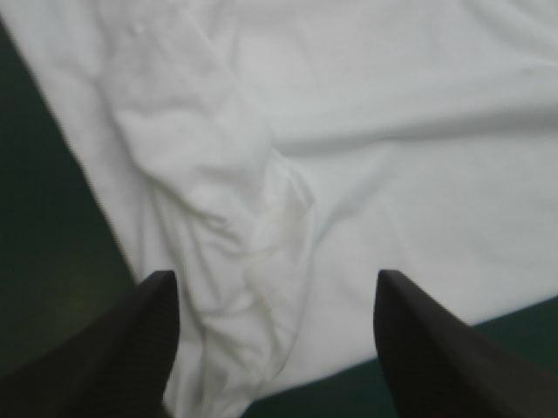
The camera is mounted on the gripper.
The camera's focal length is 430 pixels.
The forward offset of the white cloth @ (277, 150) from the gripper's fingertips along the approach axis is 0.122 m.
